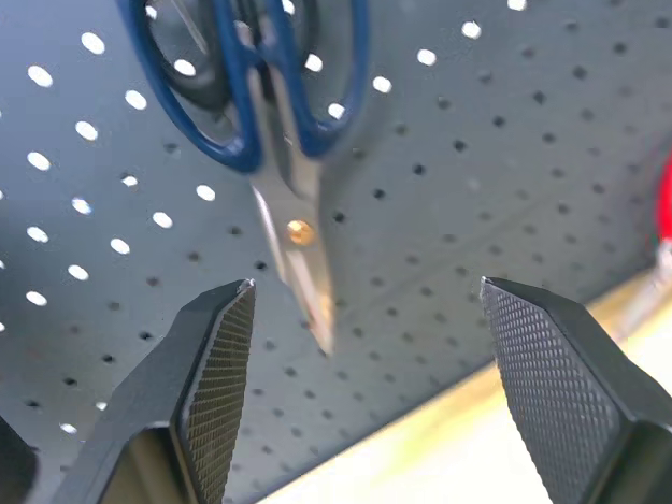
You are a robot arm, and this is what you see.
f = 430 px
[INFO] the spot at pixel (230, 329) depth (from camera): 8 cm.
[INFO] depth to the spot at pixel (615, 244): 28 cm.
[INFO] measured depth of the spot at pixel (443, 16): 19 cm.
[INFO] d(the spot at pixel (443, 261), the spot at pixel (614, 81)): 13 cm.
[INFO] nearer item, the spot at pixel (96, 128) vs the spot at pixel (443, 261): The spot at pixel (96, 128).
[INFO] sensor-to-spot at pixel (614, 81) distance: 22 cm.
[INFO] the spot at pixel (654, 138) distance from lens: 24 cm.
